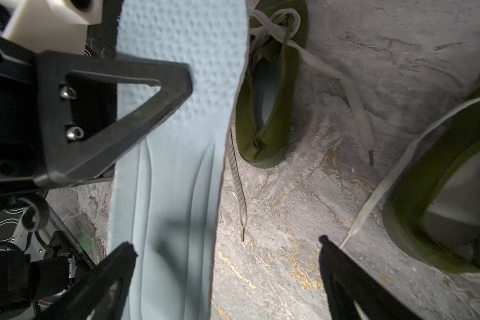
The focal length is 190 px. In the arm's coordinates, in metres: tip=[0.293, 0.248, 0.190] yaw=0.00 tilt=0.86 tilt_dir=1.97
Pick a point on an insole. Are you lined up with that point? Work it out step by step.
Insole: at (458, 225)
Spot straight below the gripper: (285, 226)
Error right in the image ≈ 0.159 m
Error up in the image ≈ 0.009 m
Image right, in the arm's axes = (cos(yaw), sin(yaw)) = (cos(0.00), sin(0.00)) = (1.000, 0.000)
Image up, in the arm's axes = (-sin(yaw), cos(yaw)) = (0.000, 1.000)
Move = error right * image right + error up * image up = 0.159 * (1.000, 0.000) + 0.009 * (0.000, 1.000) = (0.159, 0.009) m
New position = tip + move = (0.293, 0.248) + (0.159, 0.009) = (0.452, 0.257) m
Distance to move = sqrt(0.159^2 + 0.009^2) = 0.159 m
Lined up (within 0.02 m)? 0.159 >= 0.02, so no
